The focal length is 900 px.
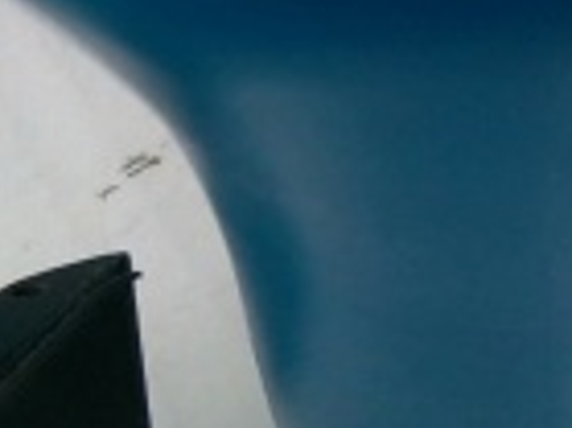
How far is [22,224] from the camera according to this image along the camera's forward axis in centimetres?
21.9

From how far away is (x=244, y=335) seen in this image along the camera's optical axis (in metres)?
0.18

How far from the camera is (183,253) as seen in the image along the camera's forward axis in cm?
20.2

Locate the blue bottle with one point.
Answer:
(528, 364)

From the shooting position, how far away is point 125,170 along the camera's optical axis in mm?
222

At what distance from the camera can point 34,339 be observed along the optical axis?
0.08 m

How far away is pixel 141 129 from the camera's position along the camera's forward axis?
22.9 centimetres

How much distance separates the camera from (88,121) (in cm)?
23.6

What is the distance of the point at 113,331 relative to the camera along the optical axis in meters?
0.09

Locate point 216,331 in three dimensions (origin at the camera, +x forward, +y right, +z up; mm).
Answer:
(187, -13, -24)
